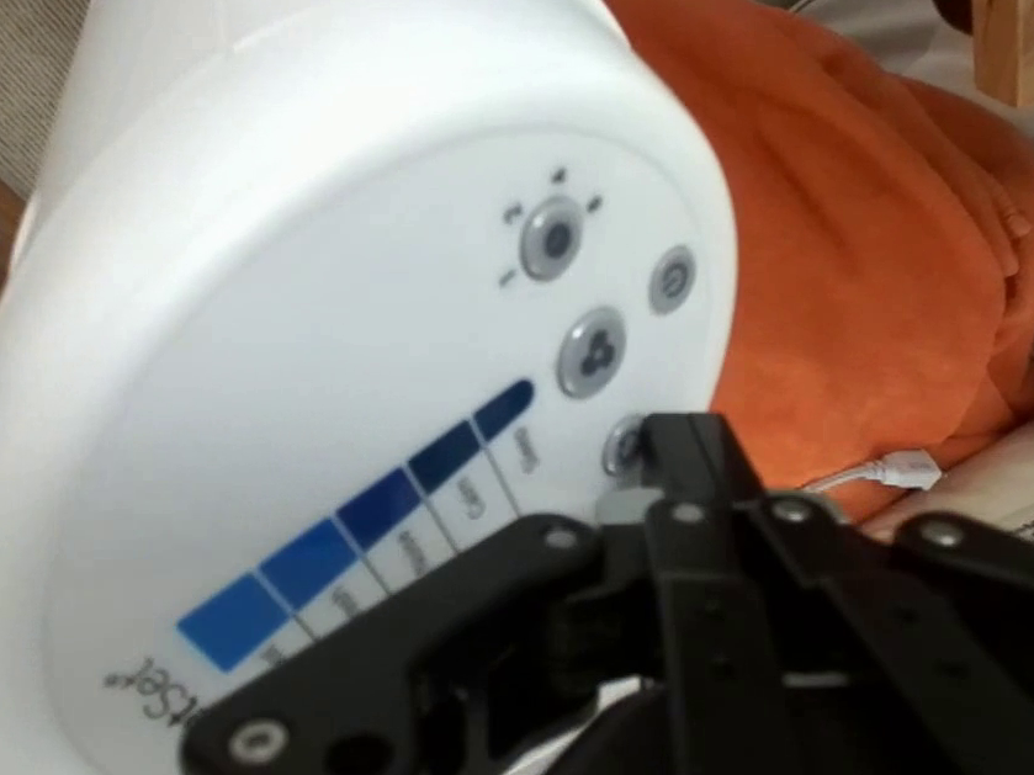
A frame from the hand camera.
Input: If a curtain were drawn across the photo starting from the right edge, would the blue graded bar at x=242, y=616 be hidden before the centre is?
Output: No.
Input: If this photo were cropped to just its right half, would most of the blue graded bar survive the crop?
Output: No.
